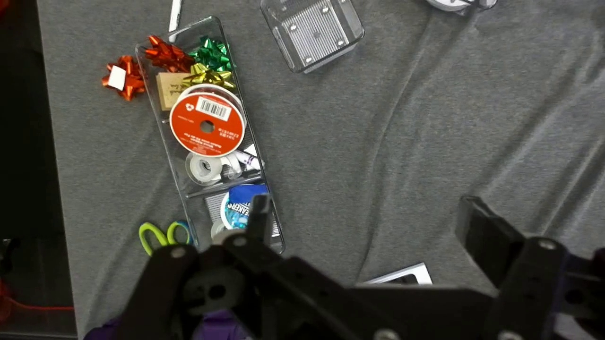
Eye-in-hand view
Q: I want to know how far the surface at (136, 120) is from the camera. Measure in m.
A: ~0.551 m
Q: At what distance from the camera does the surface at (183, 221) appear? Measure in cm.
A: ~55.0 cm
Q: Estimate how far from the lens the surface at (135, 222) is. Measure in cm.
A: ~56.3 cm
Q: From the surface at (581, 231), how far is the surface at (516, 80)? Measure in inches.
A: ~9.0 in
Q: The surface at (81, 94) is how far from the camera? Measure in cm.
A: ~56.1 cm
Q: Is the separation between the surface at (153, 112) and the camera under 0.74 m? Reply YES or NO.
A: YES
